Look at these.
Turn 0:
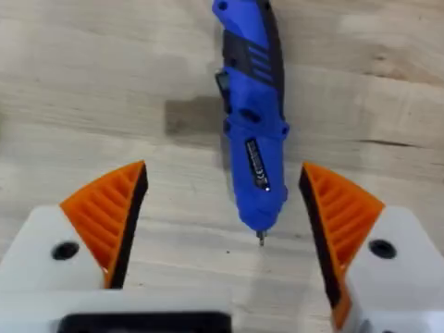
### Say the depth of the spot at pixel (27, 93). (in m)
0.301

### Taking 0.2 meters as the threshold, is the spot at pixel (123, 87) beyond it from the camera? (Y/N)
Y.

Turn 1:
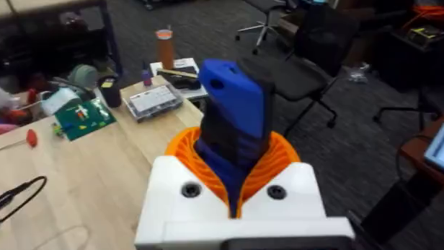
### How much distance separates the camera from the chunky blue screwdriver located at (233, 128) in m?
0.161

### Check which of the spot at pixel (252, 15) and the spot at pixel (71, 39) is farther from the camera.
spot at pixel (252, 15)

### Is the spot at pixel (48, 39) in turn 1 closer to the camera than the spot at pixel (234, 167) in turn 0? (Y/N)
N.

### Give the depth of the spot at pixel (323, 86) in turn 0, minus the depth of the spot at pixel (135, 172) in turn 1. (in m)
-0.510

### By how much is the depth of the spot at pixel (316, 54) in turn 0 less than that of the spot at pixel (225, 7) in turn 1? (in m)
4.032

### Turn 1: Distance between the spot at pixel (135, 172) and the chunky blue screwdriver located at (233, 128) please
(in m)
0.713

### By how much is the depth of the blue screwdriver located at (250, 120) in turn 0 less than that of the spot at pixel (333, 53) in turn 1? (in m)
1.701

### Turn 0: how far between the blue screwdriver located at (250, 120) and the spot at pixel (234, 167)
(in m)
0.046

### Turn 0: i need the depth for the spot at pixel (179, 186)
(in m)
0.338

